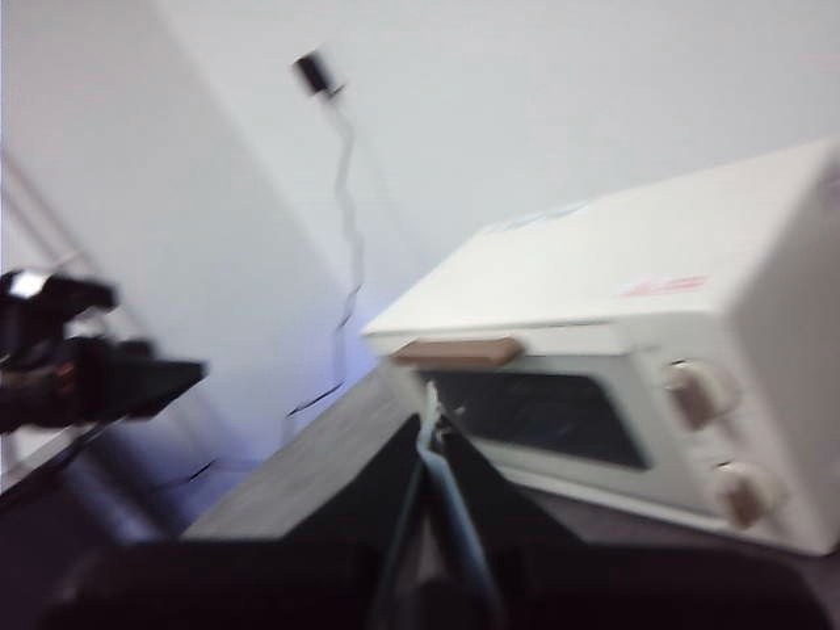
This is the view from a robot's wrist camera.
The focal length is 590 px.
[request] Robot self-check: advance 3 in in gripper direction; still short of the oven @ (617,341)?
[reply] Yes.
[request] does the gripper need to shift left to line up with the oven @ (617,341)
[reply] No.
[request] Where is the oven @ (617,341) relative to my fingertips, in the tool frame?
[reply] 4.3 in to the right, 2.7 in down, 7.8 in forward.
